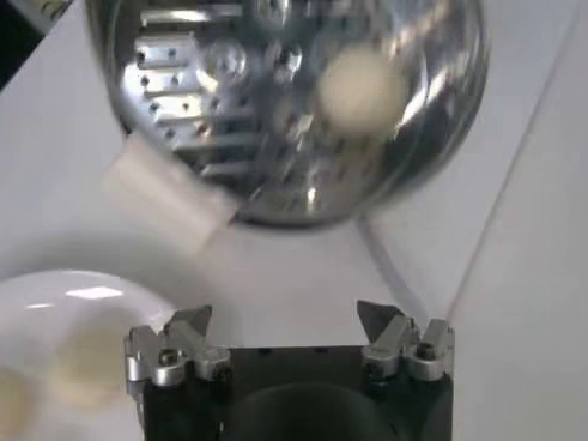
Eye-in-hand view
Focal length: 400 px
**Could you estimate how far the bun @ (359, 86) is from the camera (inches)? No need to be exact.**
The bun @ (359, 86) is at a depth of 13 in.

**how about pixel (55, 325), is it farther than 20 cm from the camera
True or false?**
true

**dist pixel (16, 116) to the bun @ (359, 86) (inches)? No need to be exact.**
Taking depth into account, pixel (16, 116) and the bun @ (359, 86) are 15 in apart.

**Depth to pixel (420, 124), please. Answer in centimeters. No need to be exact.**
The camera is separated from pixel (420, 124) by 33 cm.

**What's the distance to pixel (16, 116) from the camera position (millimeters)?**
From the viewpoint of this photo, pixel (16, 116) is 422 mm away.

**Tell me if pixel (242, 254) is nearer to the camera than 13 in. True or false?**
false

